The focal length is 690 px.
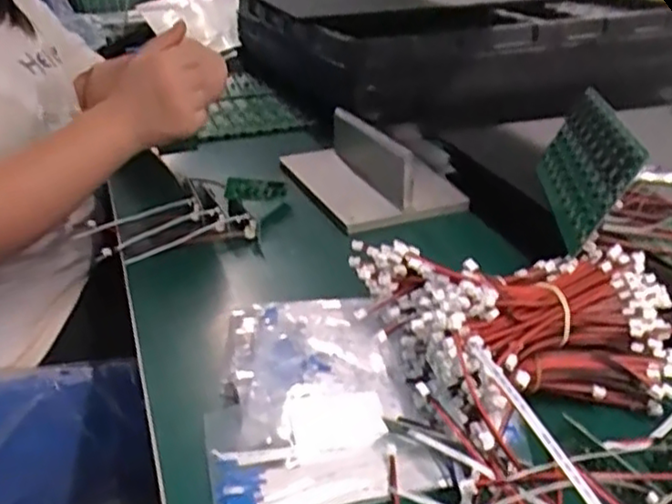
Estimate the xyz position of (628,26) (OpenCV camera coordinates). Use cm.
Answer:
(38.2, -29.4, 89.6)

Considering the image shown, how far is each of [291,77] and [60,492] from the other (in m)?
0.626

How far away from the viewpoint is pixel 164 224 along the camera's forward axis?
616mm

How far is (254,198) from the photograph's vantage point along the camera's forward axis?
0.658 meters

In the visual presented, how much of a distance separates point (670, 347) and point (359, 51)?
52.1cm

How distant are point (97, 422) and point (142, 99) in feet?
1.040

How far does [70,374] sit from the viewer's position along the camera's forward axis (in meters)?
0.675

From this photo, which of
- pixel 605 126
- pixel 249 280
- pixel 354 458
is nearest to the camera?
pixel 354 458

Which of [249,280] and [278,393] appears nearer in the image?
[278,393]

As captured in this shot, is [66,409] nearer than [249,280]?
No

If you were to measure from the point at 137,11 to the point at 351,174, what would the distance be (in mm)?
765

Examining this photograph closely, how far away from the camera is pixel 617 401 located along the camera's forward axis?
0.410 meters

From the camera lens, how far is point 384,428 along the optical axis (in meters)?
0.392

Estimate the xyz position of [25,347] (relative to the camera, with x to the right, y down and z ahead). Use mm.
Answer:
(-328, 100, 725)

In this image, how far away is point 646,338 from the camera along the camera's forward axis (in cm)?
40.2

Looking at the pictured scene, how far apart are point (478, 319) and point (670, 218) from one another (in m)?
0.220

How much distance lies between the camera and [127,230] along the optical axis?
24.92 inches

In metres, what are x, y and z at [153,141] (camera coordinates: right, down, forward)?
(-0.179, -0.109, 0.675)

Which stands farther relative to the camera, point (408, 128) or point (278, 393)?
point (408, 128)

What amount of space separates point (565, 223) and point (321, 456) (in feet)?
0.815

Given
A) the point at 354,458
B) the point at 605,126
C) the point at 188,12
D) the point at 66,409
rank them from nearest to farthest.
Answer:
1. the point at 354,458
2. the point at 605,126
3. the point at 66,409
4. the point at 188,12

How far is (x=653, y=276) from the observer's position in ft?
1.405

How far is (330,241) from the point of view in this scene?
0.651 metres
